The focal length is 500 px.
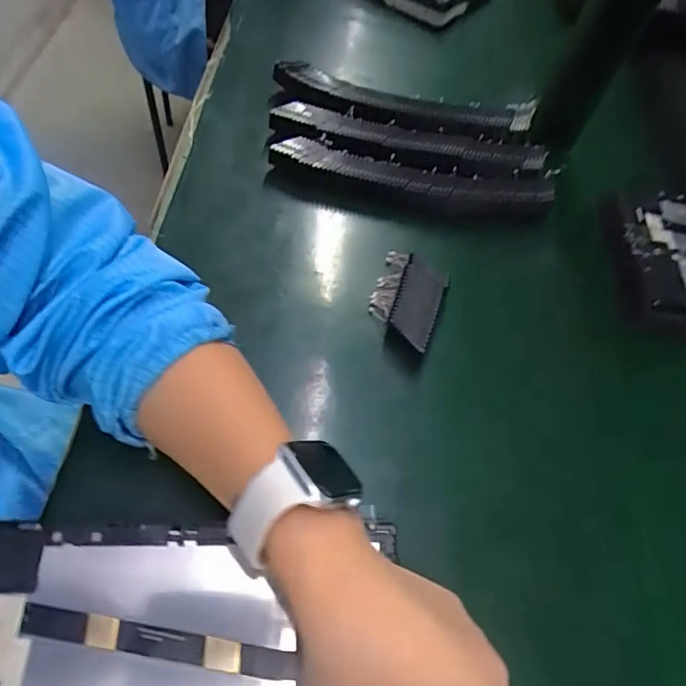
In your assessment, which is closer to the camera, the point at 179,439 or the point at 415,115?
the point at 179,439

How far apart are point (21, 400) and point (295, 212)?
12.04 inches

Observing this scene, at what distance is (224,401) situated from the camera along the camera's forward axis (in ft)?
0.90

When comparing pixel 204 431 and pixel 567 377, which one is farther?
pixel 567 377

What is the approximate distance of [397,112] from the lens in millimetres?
486

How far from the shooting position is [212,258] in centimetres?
43.5

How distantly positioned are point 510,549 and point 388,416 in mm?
122

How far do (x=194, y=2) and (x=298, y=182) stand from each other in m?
0.53

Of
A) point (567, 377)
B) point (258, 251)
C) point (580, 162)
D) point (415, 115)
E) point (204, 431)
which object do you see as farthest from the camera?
point (580, 162)

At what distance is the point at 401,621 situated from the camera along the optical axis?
224 mm

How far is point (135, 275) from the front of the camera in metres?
0.28

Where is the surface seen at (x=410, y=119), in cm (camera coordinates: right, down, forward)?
(6.6, -21.8, 48.8)

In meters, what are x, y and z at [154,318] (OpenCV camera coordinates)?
(-0.102, -0.013, 0.271)

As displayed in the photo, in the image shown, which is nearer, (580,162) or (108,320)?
(108,320)

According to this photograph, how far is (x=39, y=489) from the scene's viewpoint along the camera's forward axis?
0.36 meters

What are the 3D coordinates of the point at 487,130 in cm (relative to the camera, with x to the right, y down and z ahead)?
(14.3, -21.0, 49.5)

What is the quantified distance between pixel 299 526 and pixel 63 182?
241mm

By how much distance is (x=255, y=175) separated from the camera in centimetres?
45.8

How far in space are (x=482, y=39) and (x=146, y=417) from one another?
724 millimetres

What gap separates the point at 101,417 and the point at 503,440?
26.9 cm

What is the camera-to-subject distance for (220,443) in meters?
0.27

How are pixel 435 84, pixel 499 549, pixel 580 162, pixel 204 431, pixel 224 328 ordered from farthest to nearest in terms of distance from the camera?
pixel 435 84 → pixel 580 162 → pixel 499 549 → pixel 224 328 → pixel 204 431

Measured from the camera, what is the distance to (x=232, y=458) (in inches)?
10.71
